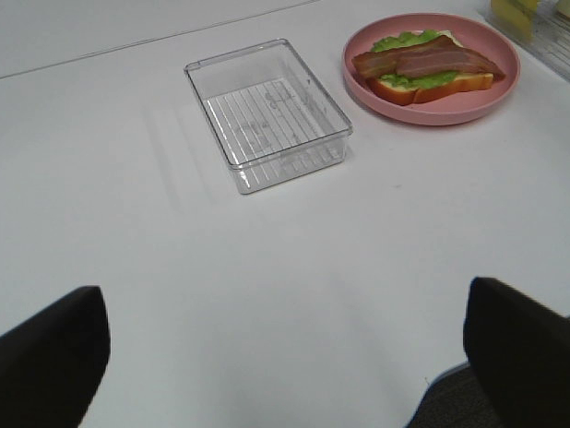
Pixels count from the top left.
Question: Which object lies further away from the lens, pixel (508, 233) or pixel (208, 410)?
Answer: Probably pixel (508, 233).

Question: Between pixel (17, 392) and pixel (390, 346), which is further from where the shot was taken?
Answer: It would be pixel (390, 346).

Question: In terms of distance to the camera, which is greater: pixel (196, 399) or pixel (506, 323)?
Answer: Pixel (196, 399) is more distant.

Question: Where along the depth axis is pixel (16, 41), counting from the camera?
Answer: The depth is 68.4 cm.

